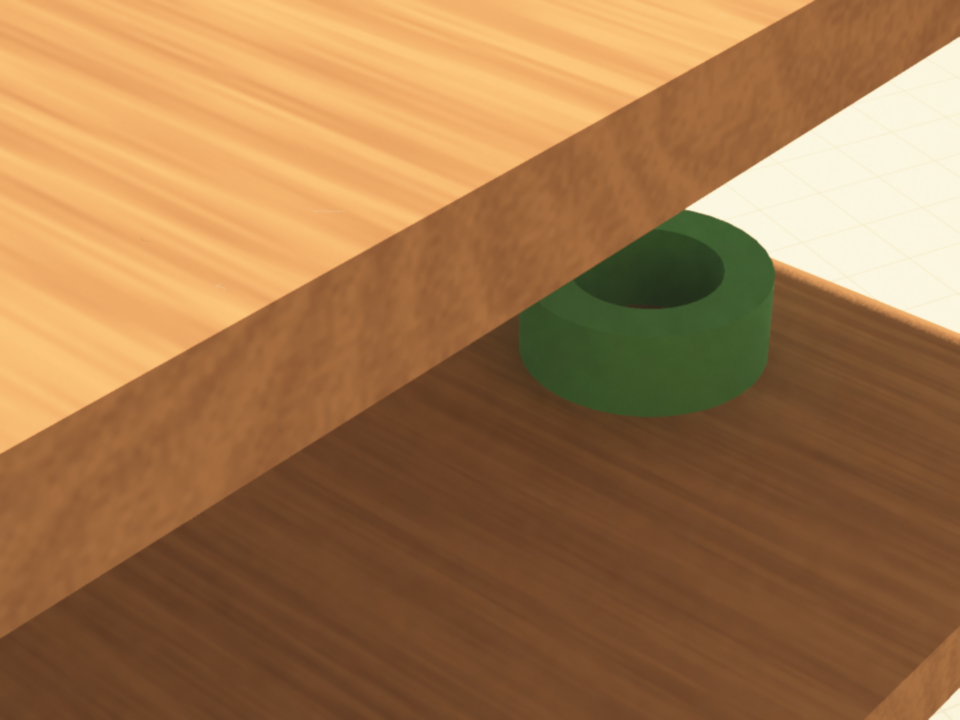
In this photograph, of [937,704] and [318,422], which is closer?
[318,422]

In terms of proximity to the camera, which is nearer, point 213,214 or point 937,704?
point 213,214

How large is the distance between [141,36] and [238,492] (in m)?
0.170

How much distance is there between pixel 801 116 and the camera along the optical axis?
24.3 cm

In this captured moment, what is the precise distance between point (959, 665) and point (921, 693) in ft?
0.045

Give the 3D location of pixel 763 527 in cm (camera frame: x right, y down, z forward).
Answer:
(5.2, 3.1, 37.7)

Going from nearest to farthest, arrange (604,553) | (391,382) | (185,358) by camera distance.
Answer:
1. (185,358)
2. (391,382)
3. (604,553)

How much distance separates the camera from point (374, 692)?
1.118 ft

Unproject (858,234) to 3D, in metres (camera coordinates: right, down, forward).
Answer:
(0.144, -0.048, 0.776)

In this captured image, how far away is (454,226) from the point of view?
0.198 m

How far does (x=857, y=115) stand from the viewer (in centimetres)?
85.9

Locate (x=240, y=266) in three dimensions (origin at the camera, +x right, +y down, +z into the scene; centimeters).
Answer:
(-2.2, -0.9, 18.7)

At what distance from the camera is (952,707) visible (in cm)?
56.1

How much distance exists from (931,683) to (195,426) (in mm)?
208

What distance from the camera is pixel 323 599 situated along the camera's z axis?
0.361 meters

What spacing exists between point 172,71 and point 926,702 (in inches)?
7.74

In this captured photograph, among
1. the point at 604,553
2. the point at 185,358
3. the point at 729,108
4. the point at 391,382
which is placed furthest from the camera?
the point at 604,553

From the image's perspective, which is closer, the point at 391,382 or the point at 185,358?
the point at 185,358

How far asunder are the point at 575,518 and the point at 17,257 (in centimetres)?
20.4

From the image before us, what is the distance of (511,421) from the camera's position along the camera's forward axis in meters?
0.406

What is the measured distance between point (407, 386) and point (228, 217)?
8.78 inches

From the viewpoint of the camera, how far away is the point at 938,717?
1.830ft

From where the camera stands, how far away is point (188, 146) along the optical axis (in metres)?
0.206
